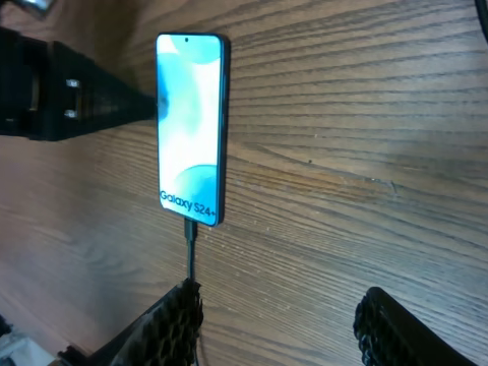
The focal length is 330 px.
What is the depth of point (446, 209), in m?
0.199
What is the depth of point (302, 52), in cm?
22.3
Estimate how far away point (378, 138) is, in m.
0.211
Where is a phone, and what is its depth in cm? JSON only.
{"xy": [191, 52], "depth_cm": 25.9}
